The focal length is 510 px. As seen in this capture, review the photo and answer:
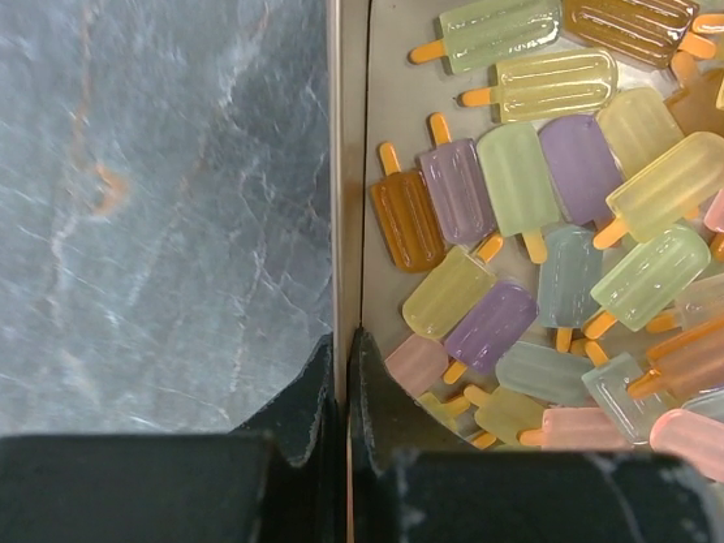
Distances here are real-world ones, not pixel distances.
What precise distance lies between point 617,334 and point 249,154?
0.394ft

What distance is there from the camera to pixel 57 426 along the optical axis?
203mm

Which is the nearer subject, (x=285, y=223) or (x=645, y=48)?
(x=645, y=48)

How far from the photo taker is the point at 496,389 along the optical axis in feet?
0.514

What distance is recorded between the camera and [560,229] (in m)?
0.141

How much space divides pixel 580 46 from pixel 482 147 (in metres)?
0.033

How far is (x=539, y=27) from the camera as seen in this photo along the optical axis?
0.127 metres

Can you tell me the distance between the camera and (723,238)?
13.7cm

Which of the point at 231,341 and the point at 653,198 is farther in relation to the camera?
the point at 231,341

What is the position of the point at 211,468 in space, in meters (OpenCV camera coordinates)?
(-0.010, 0.013, 0.033)

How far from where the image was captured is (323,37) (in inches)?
5.48

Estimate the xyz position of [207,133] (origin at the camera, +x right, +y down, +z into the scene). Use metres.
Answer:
(-0.047, -0.042, 0.153)

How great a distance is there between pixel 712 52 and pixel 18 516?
0.512 feet

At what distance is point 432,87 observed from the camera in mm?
136

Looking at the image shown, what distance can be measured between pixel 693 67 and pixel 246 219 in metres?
0.126

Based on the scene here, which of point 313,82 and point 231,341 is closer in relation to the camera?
point 313,82

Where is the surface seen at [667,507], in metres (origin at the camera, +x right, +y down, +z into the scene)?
(0.019, 0.015, 0.031)

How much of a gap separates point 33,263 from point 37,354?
38mm

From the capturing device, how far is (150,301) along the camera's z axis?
0.577ft

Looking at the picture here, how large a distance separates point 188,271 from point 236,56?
70 mm

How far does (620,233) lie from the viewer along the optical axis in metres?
0.139
